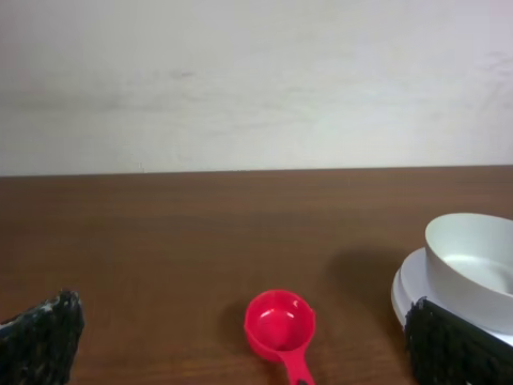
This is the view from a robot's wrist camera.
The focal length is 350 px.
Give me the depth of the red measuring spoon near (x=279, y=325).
30.8 cm from the camera.
